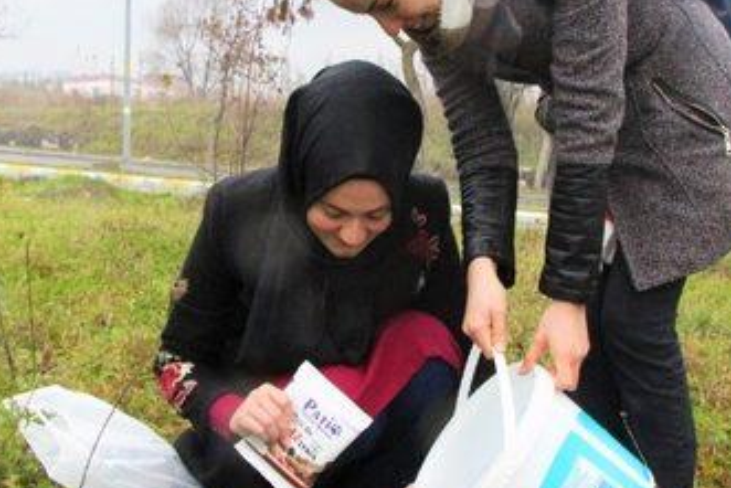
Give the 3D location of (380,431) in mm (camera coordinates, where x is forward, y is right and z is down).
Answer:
(2313, 34, 400)

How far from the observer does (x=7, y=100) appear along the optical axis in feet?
101

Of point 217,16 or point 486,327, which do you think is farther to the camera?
point 217,16

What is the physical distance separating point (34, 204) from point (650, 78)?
628cm

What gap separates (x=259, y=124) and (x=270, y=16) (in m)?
1.82

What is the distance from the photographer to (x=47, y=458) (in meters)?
2.27

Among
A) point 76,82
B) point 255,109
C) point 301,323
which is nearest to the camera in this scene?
point 301,323

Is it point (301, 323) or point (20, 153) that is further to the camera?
point (20, 153)

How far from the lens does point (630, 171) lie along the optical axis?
194 cm

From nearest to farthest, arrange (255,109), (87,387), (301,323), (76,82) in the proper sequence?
1. (301,323)
2. (87,387)
3. (255,109)
4. (76,82)

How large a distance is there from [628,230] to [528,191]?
14.3 m

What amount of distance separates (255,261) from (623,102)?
873 millimetres

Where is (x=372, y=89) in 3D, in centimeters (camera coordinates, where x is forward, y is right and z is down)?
(208, 1, -30)

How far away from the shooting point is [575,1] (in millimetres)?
1712

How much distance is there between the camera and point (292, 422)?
198 cm

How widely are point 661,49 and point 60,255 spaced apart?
3781 mm

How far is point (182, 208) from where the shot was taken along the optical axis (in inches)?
322

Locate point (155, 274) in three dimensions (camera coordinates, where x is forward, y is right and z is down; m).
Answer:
(4.98, -0.96, 0.14)

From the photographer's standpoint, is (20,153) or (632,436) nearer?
(632,436)

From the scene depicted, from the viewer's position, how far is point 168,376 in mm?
2349

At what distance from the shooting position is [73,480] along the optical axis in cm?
224

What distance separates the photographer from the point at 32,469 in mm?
2323

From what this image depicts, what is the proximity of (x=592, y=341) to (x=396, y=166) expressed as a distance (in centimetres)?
52
